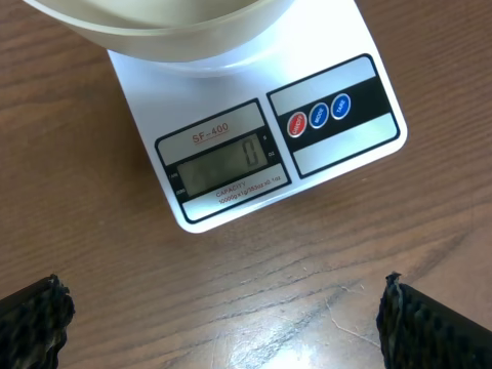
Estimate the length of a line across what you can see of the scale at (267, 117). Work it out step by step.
Actual size ≈ 15.0 cm
Opposite edges: (144, 146), (378, 54)
Size in the image = sqrt((378 - 144)^2 + (146 - 54)^2) = 251 px
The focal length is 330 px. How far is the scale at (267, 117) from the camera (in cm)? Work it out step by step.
Depth = focal length * actual size / size in the image = 330 * 15.0 / 251 = 19.7 cm
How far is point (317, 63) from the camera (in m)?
0.198
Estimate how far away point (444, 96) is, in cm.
21.6
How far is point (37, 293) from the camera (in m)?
0.084
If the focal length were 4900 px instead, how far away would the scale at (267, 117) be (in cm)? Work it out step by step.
Depth = focal length * actual size / size in the image = 4900 * 15.0 / 251 = 292.8 cm
